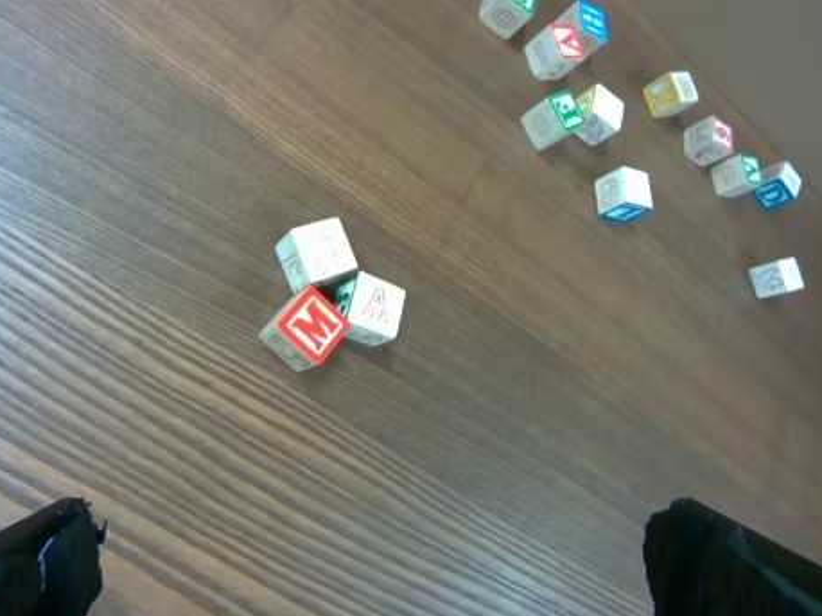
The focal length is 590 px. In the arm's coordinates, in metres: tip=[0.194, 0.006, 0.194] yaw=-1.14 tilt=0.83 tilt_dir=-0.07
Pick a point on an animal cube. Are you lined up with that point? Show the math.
Animal cube: at (316, 257)
Spot straight below the gripper: (175, 491)
Gap right in the picture ≈ 0.055 m
Gap up in the picture ≈ 0.117 m
Picture right, in the arm's axes = (cos(yaw), sin(yaw)) = (cos(-1.14), sin(-1.14)) = (0.418, -0.909)
Picture up, in the arm's axes = (-sin(yaw), cos(yaw)) = (0.909, 0.418)
Move = gap right * picture right + gap up * picture up = 0.055 * (0.418, -0.909) + 0.117 * (0.909, 0.418) = (0.129, -0.001) m
Target = tip + move = (0.194, 0.006) + (0.129, -0.001) = (0.323, 0.005) m
Distance to move = sqrt(0.129^2 + (-0.001)^2) = 0.129 m
Lined up (within 0.02 m)? 0.129 >= 0.02, so no
